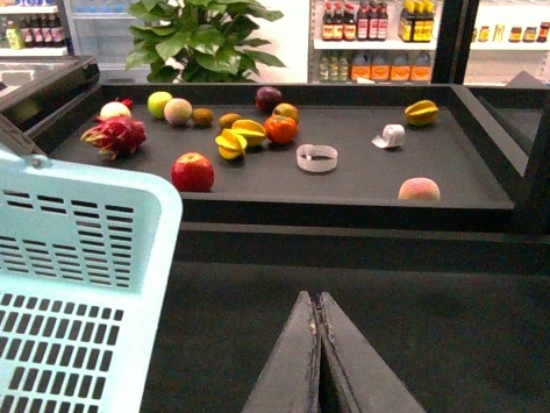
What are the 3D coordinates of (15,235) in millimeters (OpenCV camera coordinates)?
(-256, 29, 450)

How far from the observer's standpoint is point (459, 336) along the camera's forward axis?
0.665 meters

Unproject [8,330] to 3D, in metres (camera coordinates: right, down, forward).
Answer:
(-0.283, 0.132, 0.484)

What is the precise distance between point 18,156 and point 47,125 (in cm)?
88.2

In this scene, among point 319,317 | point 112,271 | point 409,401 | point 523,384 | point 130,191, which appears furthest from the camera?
point 523,384

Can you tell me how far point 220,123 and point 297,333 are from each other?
122.7 cm

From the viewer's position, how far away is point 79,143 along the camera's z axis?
1219 millimetres

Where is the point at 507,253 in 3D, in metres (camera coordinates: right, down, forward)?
(0.375, 0.075, 0.751)

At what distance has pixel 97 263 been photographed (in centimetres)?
48.0

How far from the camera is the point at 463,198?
977 millimetres

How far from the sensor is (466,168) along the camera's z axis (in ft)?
3.556

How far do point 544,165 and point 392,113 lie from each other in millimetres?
703

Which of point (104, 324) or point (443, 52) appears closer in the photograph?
point (104, 324)

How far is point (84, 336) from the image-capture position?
19.42 inches

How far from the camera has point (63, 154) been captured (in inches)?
46.31

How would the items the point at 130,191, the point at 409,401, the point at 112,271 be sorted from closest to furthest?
1. the point at 409,401
2. the point at 130,191
3. the point at 112,271

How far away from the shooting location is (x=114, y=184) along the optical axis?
397 millimetres

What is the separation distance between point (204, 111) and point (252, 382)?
1297mm

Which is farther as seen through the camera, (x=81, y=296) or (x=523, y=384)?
(x=523, y=384)

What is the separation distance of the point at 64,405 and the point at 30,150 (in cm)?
25.4

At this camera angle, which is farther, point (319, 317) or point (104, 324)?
point (104, 324)

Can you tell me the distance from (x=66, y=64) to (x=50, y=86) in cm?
17.7

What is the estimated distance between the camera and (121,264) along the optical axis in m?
0.483
